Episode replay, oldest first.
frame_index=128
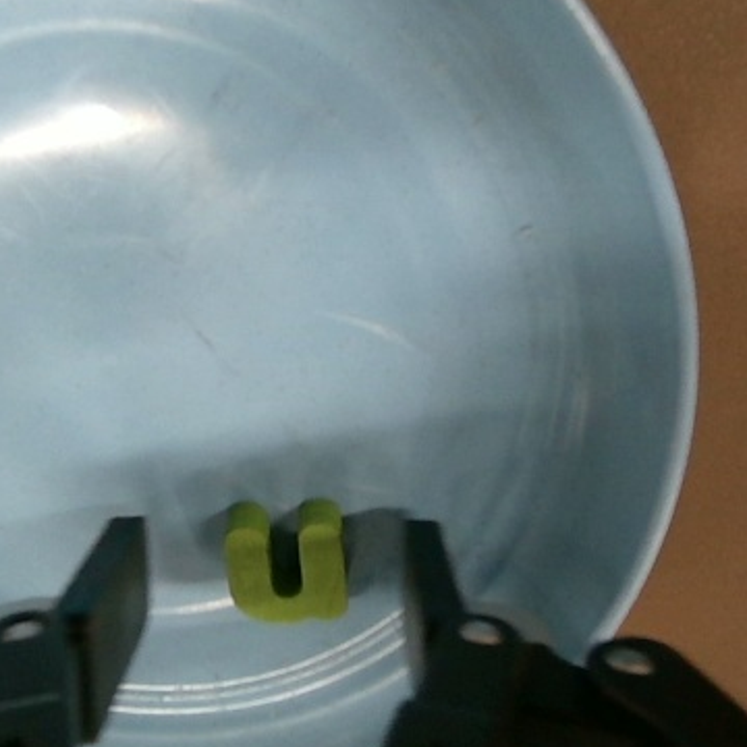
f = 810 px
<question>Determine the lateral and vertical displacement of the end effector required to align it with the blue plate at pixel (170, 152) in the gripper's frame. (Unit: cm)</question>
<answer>Left by 1.6 cm / up by 8.7 cm.</answer>
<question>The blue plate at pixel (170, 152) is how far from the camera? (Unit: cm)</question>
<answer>14.1 cm.</answer>
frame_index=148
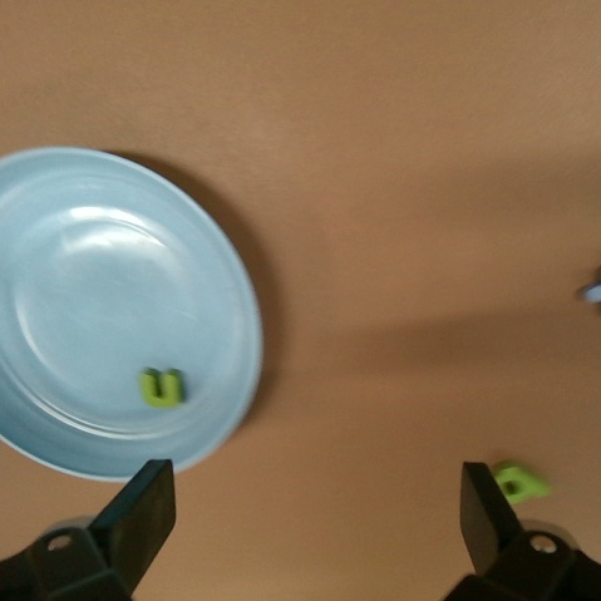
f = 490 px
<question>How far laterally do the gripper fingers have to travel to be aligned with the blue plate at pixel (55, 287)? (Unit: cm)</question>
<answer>Left by 16.6 cm.</answer>
